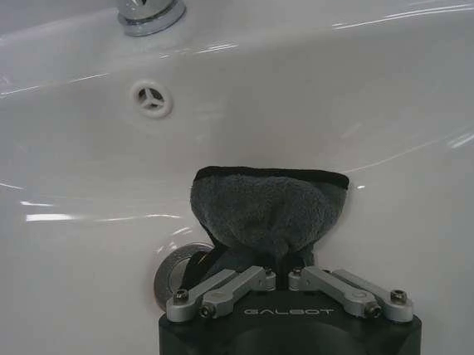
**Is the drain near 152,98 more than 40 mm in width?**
no

